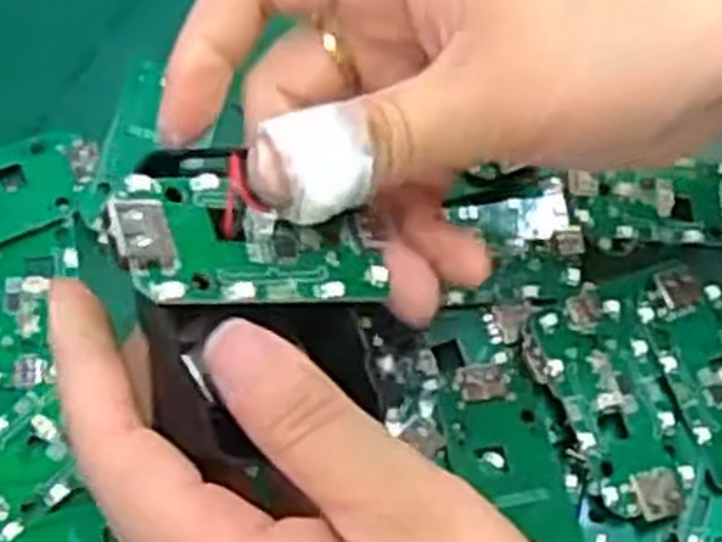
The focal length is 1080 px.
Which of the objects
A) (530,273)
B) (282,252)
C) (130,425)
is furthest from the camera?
(530,273)

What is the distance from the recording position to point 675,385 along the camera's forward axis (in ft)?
1.006

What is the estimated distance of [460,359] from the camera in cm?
31.1

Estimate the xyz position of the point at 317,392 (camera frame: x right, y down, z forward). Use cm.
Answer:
(-0.8, 2.3, 20.4)

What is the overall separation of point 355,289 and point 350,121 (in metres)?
0.036

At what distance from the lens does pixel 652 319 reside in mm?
313

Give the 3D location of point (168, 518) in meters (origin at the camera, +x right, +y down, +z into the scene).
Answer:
(-0.034, 0.044, 0.189)

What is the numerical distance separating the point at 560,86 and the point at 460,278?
0.161 feet

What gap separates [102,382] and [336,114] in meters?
0.073

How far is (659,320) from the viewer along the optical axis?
1.028ft

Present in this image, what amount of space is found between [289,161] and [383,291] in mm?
38

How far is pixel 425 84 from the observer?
0.230m

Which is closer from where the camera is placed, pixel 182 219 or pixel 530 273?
pixel 182 219

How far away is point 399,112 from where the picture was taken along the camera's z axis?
0.746 feet

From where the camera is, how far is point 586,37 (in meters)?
0.219

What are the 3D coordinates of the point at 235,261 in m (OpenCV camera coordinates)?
(-0.026, -0.002, 0.222)

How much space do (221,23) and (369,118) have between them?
4.5cm

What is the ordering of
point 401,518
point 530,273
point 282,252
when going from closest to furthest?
point 401,518 → point 282,252 → point 530,273

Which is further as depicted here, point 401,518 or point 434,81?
point 434,81

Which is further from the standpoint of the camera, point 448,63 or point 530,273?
point 530,273

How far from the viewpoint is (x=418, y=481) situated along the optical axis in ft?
0.623

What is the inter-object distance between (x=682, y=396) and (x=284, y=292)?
139 millimetres

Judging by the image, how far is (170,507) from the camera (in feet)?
0.626
